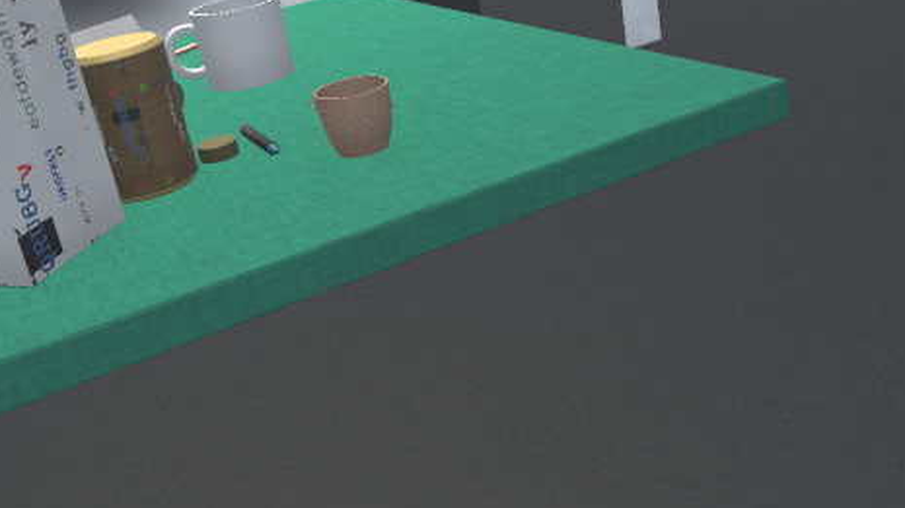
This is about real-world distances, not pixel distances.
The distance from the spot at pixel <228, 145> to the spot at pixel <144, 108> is 9 cm.
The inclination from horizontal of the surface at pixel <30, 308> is 0 degrees.
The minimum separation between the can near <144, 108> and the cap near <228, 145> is 1 cm.
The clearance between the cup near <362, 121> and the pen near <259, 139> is 4 cm.
